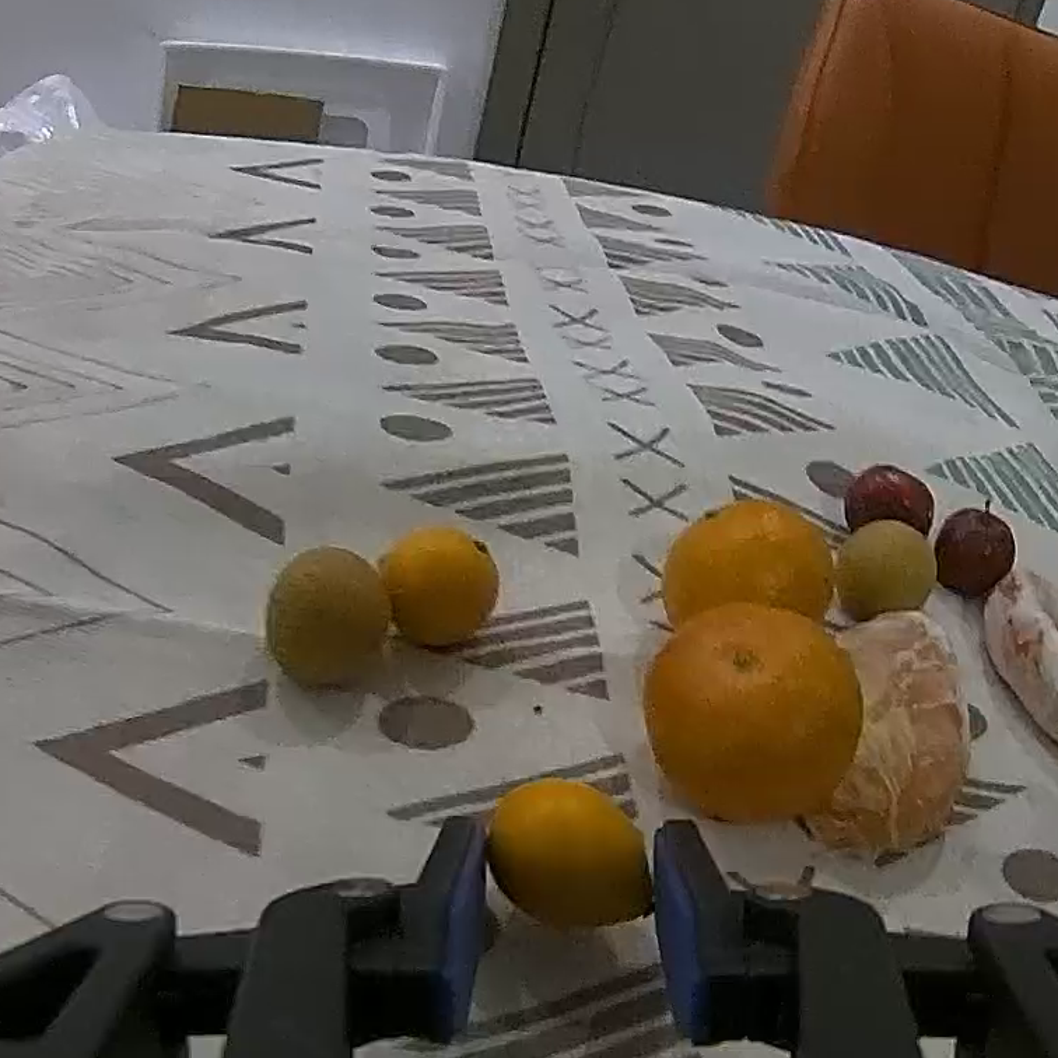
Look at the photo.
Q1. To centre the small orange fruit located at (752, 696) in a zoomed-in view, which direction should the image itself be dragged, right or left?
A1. Left.

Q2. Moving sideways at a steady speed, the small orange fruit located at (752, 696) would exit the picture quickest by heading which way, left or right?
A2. Right.

